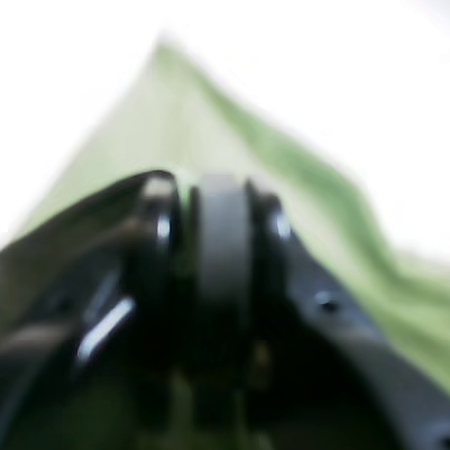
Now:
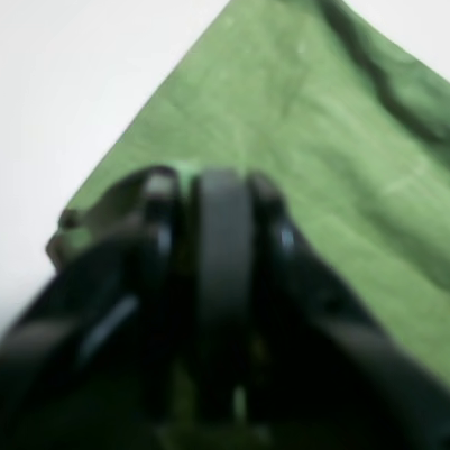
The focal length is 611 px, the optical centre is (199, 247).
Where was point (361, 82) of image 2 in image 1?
[235, 140]
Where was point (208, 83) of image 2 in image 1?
[113, 148]
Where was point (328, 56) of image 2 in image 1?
[206, 124]
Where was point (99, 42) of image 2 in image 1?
[26, 121]
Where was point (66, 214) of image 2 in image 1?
[4, 249]
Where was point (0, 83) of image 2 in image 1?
out of view
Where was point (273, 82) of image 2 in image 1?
[164, 145]
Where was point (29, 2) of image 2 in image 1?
out of view
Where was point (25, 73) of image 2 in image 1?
out of view
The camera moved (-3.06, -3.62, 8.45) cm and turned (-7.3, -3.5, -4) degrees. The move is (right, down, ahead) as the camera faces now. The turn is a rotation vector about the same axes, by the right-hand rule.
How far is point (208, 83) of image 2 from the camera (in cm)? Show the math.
Same point in image 1: (113, 148)
Lens distortion: small
Corrected for the turn = (113, 148) rotated by (7.3, 3.5, 4) degrees = (159, 62)
Shift in x = 159 − 208 = -49 px
Pixels from centre = 159 − 199 = -40 px
Depth = (focal length × move right − pixels from centre × move ahead) ÷ shift = (611 × (-3.06) − (-40) × 8.45) ÷ (-49) = (-1869.66 − (-338)) ÷ (-49) = -1531.66 ÷ (-49) = 31.3 cm
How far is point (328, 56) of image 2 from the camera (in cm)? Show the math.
Same point in image 1: (206, 124)
Lens distortion: small
Corrected for the turn = (206, 124) rotated by (7.3, 3.5, 4) degrees = (256, 42)
Shift in x = 256 − 328 = -72 px
Pixels from centre = 256 − 199 = 57 px
Depth = (focal length × move right − pixels from centre × move ahead) ÷ shift = (611 × (-3.06) − 57 × 8.45) ÷ (-72) = (-1869.66 − 481.65) ÷ (-72) = -2351.31 ÷ (-72) = 32.7 cm
